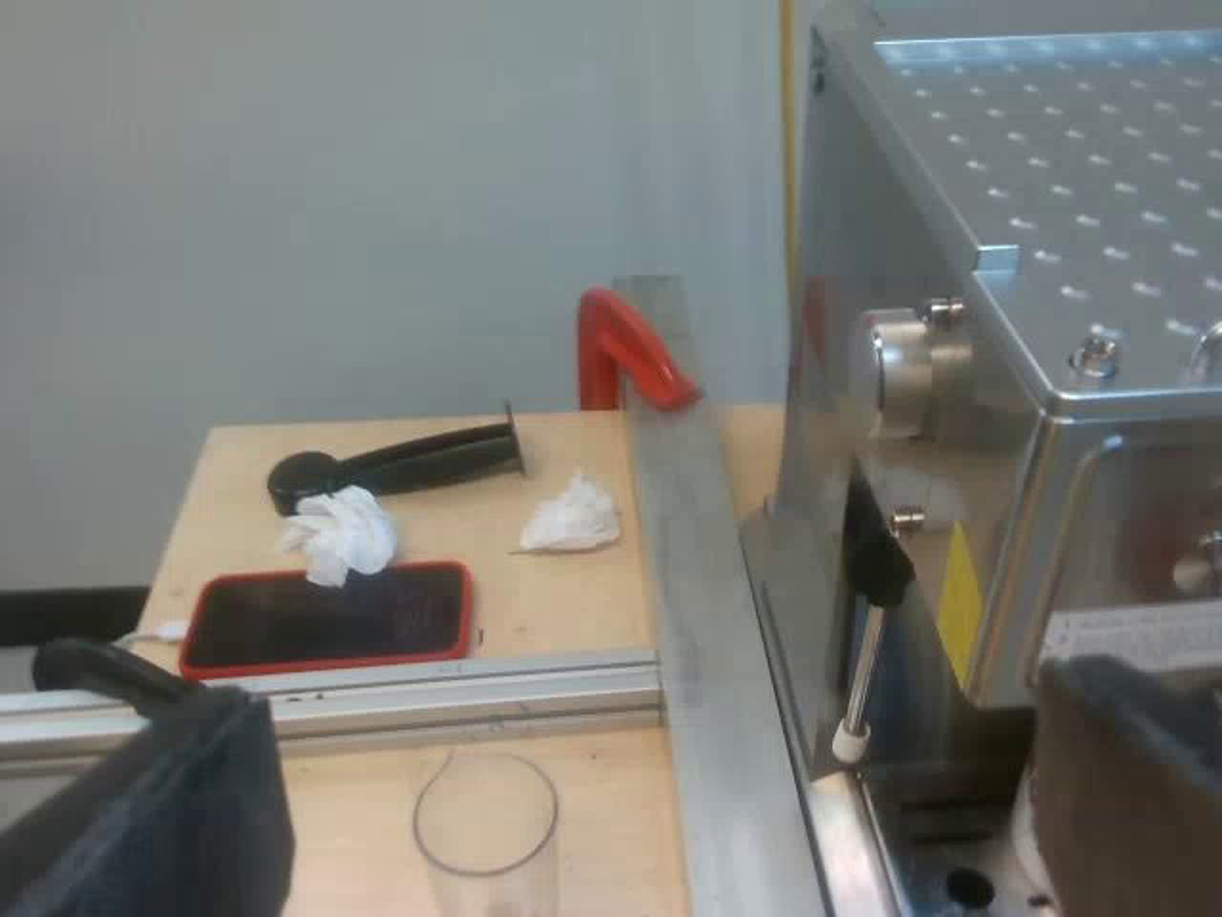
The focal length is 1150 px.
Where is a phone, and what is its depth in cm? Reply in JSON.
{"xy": [325, 619], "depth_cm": 62.5}
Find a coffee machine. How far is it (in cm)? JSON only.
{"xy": [1032, 383], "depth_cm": 25.1}
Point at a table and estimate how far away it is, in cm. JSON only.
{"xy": [361, 803], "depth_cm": 55.2}
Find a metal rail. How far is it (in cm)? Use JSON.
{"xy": [382, 696], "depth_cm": 56.8}
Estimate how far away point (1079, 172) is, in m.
0.322
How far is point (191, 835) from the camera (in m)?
0.100
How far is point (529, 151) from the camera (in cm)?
106.5
